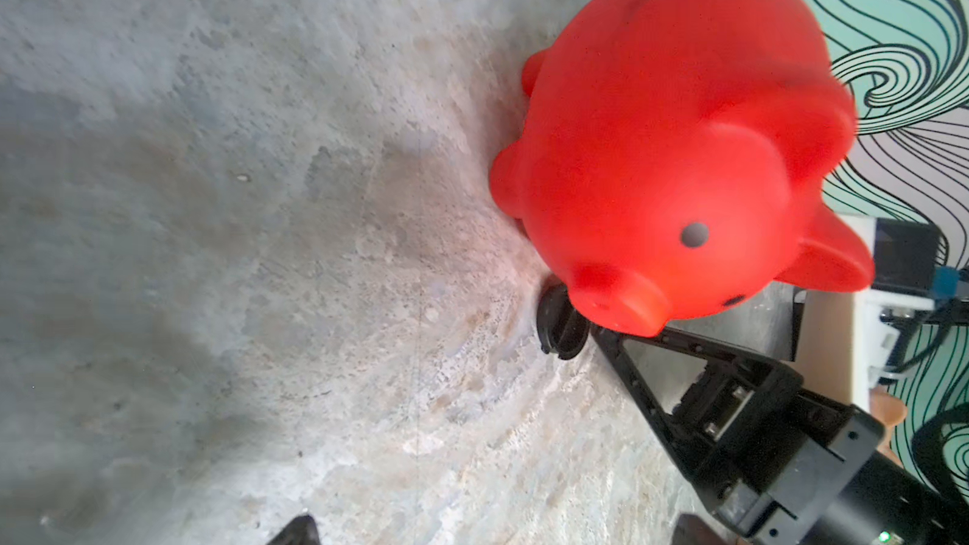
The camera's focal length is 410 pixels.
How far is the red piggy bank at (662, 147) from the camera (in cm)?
11.8
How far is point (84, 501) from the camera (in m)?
0.090
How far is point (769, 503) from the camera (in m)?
0.166
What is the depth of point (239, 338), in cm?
11.1
